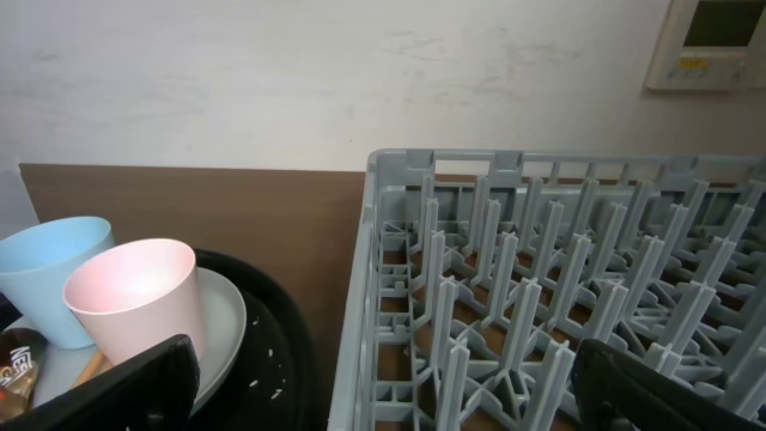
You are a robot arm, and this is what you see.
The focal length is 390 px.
- When the pale plate located at <224, 311> is dragged toward the photo's centre, which side of it trails, right or left?
- Left.
- With pixel columns counted from the left edge, is the centre column minus the pink cup located at <132, 291>'s column positive or negative?
- Positive.
